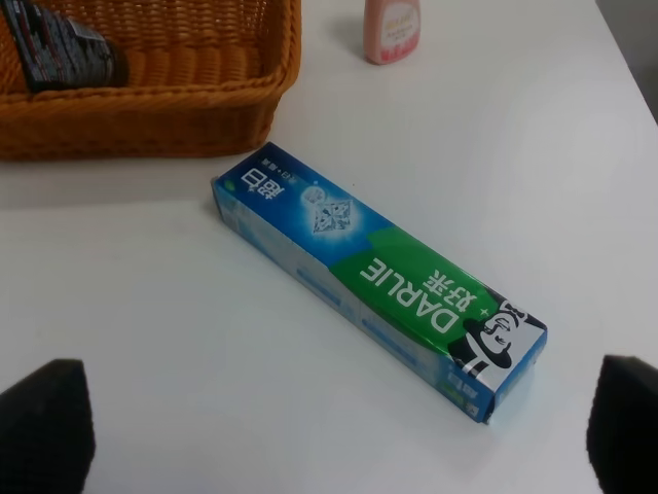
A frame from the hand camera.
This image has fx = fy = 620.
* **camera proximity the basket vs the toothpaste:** The toothpaste.
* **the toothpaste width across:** 67 millimetres.
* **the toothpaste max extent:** 236 millimetres.
